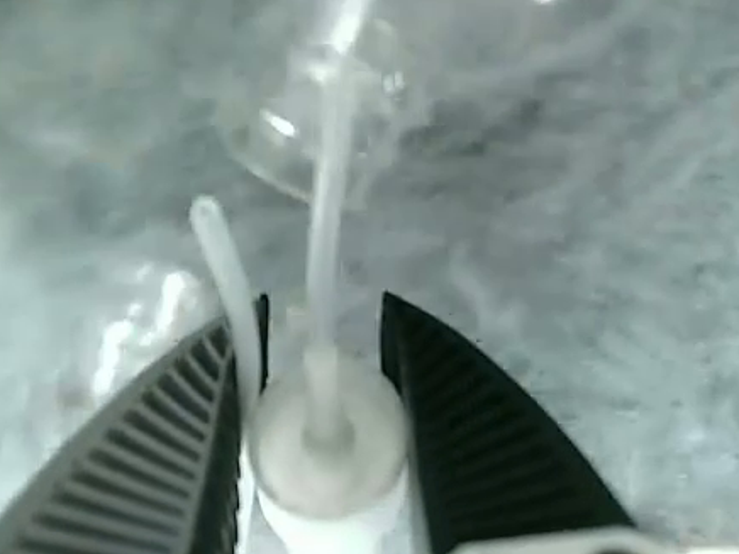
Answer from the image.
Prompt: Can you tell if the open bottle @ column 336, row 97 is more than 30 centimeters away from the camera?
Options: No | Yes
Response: No

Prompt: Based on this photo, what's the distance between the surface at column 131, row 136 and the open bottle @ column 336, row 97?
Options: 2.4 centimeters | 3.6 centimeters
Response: 3.6 centimeters

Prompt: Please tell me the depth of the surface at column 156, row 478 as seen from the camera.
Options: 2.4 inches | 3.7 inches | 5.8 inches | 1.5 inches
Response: 3.7 inches

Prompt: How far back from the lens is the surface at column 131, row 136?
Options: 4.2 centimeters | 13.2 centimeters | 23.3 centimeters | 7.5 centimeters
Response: 13.2 centimeters

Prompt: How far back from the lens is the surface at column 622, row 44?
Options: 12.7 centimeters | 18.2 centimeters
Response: 12.7 centimeters

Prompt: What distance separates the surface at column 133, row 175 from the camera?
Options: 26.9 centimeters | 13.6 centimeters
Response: 13.6 centimeters

